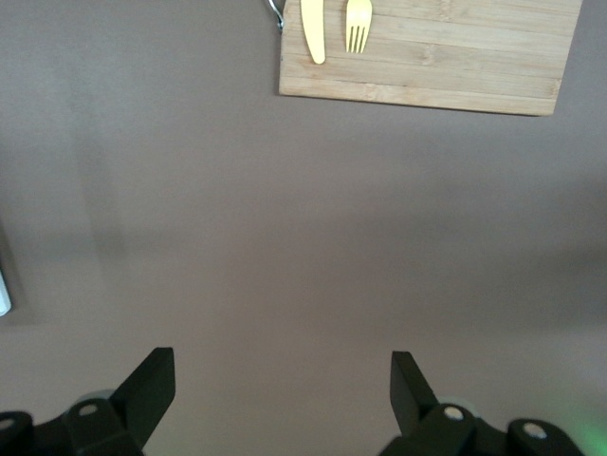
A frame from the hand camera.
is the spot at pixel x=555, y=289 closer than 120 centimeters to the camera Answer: Yes.
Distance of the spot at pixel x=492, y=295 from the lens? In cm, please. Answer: About 51.9 centimeters.
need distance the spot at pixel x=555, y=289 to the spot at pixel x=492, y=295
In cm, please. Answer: About 9.8 centimeters.
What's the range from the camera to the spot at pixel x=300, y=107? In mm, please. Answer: About 410 millimeters.
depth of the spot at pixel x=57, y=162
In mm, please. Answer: About 395 millimeters.
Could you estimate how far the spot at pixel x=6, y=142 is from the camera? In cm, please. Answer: About 38.3 centimeters.
